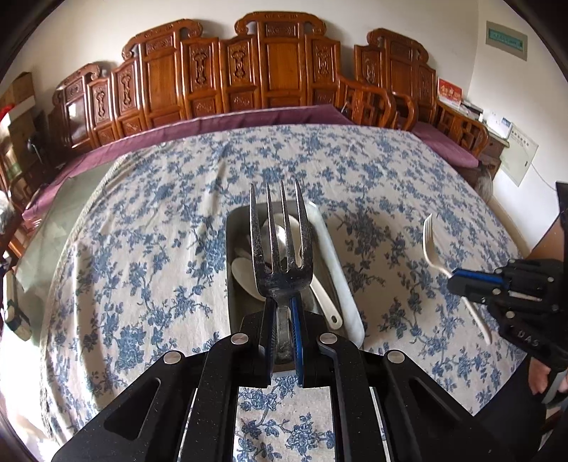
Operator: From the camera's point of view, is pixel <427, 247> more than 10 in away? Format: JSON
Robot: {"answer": false}
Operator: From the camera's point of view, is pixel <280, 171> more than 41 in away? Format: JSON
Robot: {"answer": false}
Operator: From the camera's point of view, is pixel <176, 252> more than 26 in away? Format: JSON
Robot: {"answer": false}
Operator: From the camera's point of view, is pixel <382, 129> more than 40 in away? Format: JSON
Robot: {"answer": false}
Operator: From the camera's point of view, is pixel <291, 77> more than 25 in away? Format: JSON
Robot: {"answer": true}
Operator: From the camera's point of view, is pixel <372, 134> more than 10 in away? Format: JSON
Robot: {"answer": true}
